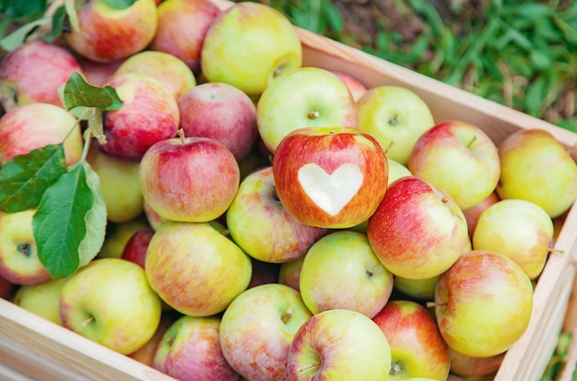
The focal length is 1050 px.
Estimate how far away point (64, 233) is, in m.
0.73
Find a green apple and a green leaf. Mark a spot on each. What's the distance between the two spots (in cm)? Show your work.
Green apple: pixel (196, 267), depth ~ 70.8 cm
Green leaf: pixel (63, 222), depth ~ 73.1 cm
Difference across the image ~ 10.0 cm
Depth difference = 73.1 - 70.8 = 2.3 cm
Distance = sqrt(difference across the image**2 + depth difference**2) = sqrt(10.0**2 + 2.3**2) = 10.3 cm
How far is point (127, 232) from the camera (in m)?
0.82
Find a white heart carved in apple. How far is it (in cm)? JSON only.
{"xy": [331, 185], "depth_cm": 66.5}
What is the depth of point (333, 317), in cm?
66.1
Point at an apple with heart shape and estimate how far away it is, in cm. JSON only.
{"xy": [330, 175], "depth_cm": 66.0}
